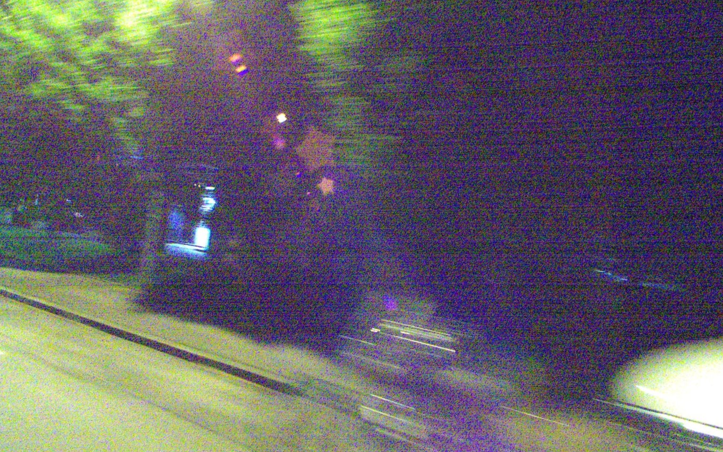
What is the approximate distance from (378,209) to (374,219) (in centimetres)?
46

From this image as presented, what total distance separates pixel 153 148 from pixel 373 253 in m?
5.02

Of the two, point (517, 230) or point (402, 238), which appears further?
point (402, 238)

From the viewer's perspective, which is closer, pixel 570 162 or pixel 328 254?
pixel 570 162

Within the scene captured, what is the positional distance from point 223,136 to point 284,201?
181cm

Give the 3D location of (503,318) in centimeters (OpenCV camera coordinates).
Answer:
(309, 196, 1026)

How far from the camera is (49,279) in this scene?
9.57 metres

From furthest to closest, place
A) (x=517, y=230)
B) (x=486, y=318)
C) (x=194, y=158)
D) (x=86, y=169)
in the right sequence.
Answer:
1. (x=86, y=169)
2. (x=486, y=318)
3. (x=194, y=158)
4. (x=517, y=230)

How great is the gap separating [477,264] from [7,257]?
1246 cm

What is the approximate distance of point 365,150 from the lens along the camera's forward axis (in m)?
7.07

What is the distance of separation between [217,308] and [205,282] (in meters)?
2.46

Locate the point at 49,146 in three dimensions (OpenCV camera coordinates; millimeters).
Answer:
(-7325, -1793, 10699)

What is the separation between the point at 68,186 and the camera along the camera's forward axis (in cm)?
1099

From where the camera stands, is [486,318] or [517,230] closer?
[517,230]

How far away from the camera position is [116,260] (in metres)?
13.3

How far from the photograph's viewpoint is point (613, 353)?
25.8 ft

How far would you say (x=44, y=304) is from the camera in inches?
284

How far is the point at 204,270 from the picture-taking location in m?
12.9

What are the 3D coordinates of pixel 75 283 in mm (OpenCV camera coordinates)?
(-5993, 1166, 9438)

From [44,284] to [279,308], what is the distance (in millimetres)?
4666

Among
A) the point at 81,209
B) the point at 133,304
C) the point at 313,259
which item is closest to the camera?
the point at 133,304

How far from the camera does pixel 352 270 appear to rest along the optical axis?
13530 mm

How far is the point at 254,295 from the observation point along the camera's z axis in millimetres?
9974
